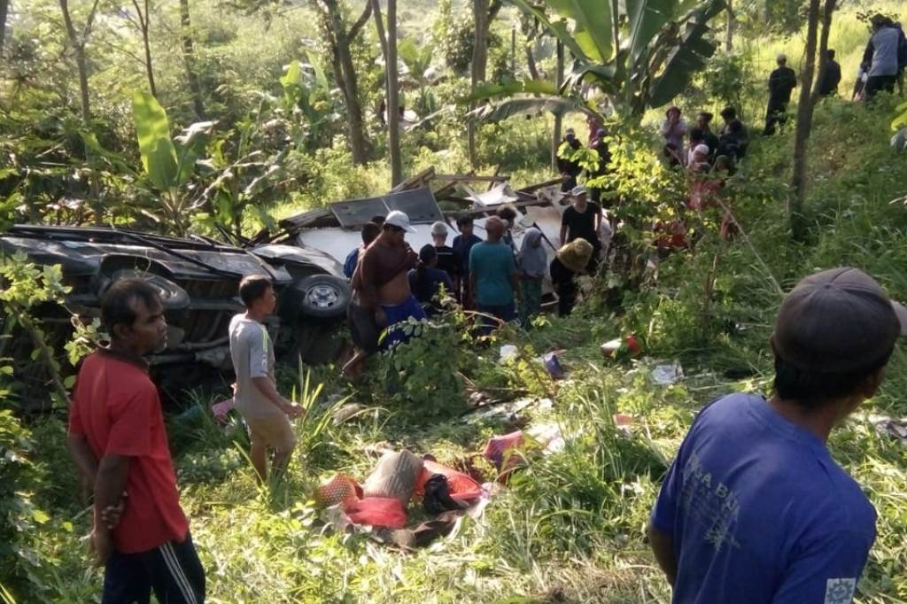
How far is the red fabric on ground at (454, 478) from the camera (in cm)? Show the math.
Edge pixels: (418, 479), (482, 491)
Real size ≈ 37.2 cm
Size in the image = √((482 − 418)² + (491 − 479)²) = 65 px
Focal length ≈ 950 px
Depth = focal length × real size ÷ size in the image = 950 × 37.2 ÷ 65 = 543.7 cm
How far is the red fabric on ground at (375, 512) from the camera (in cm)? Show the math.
Edge pixels: (344, 509), (406, 515)
Real size ≈ 33.6 cm
Size in the image = √((406 − 344)² + (515 − 509)²) = 62 px
Depth = focal length × real size ÷ size in the image = 950 × 33.6 ÷ 62 = 514.8 cm
